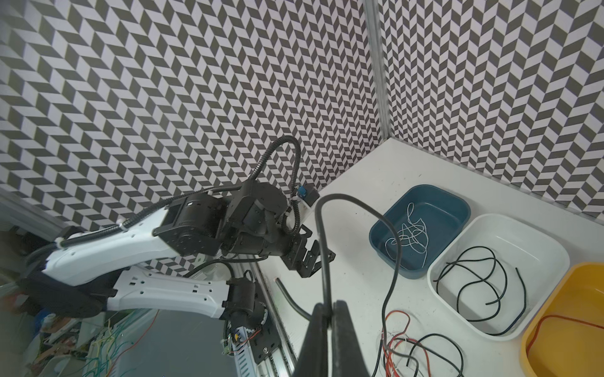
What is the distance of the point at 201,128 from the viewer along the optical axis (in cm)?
58.4

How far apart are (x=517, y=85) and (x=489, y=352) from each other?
524mm

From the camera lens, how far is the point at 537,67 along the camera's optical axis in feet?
1.397

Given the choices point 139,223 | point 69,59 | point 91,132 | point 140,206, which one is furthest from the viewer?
point 140,206

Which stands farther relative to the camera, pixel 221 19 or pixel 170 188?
pixel 170 188

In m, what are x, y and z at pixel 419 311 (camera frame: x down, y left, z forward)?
(0.251, -0.225, 0.478)

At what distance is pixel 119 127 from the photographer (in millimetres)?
496

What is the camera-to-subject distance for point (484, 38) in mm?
469

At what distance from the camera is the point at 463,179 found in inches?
26.00

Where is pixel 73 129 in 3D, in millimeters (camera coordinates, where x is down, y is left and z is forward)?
(-128, 536, 459)

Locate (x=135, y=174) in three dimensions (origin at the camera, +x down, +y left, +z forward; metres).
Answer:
(-0.045, 0.484, 0.553)

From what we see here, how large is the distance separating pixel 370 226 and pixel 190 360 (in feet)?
2.003

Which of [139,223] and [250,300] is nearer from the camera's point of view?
[139,223]

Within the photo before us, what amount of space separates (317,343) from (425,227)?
2.040ft

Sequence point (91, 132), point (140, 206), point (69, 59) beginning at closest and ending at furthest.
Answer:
1. point (69, 59)
2. point (91, 132)
3. point (140, 206)

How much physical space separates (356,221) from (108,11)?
0.752m

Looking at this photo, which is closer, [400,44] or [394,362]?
[394,362]

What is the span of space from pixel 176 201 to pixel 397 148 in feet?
2.611

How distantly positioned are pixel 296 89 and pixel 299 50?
98 millimetres

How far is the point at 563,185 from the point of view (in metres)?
0.493

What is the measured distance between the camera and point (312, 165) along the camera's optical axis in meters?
0.819

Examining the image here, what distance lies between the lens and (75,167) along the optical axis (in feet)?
1.599

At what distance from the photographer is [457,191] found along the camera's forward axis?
65.3 centimetres
